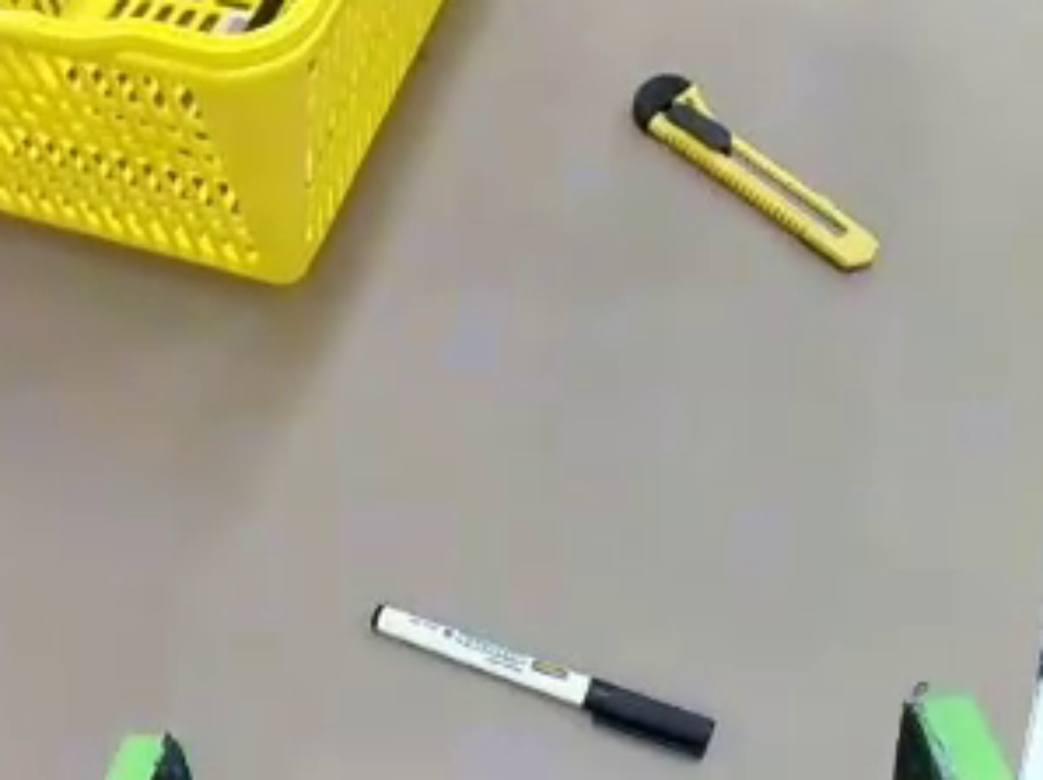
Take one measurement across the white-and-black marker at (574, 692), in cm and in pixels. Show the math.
Real span ≈ 13.6 cm
Opposite edges: (371, 620), (707, 740)
Span in the image = √((707 − 371)² + (740 − 620)²) = 357 px
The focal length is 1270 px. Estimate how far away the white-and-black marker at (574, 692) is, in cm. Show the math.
Distance from the camera = focal length × real span / span in the image = 1270 × 13.6 / 357 = 48.4 cm
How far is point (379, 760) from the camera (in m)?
0.458
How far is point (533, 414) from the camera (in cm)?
53.5
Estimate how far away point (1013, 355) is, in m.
0.554
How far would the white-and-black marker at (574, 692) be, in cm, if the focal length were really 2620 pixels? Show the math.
Distance from the camera = focal length × real span / span in the image = 2620 × 13.6 / 357 = 99.8 cm
